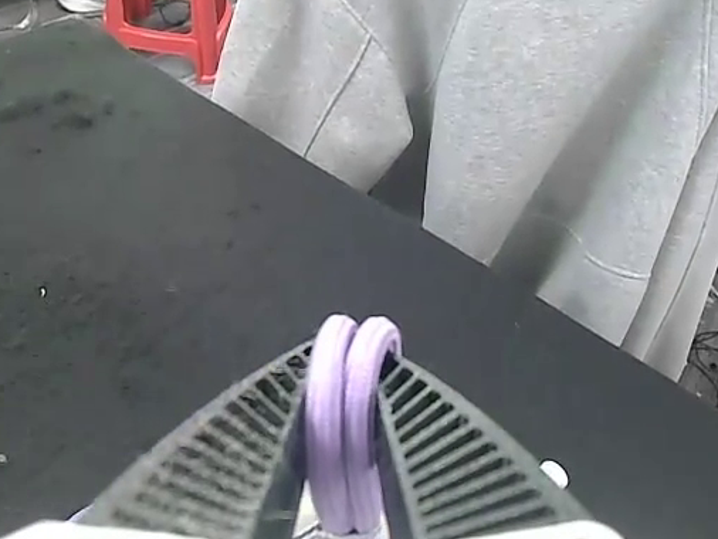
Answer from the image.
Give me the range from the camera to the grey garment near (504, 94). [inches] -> About 24.9in
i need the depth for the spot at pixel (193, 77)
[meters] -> About 1.914m
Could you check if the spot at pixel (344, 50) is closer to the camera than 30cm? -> No
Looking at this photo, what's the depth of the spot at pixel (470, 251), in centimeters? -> About 76.2cm
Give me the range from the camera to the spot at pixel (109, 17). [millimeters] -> About 1898mm
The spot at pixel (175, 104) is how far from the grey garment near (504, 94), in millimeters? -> About 331mm
